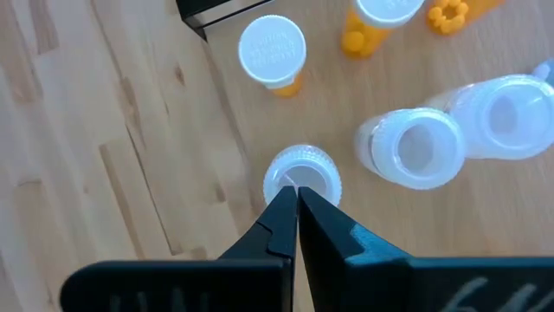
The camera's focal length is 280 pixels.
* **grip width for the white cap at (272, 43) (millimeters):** 27
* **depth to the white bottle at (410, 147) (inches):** 4.6
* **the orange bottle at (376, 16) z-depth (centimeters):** 10.7
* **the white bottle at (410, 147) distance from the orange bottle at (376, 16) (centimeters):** 5.3
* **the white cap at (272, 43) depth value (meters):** 0.111
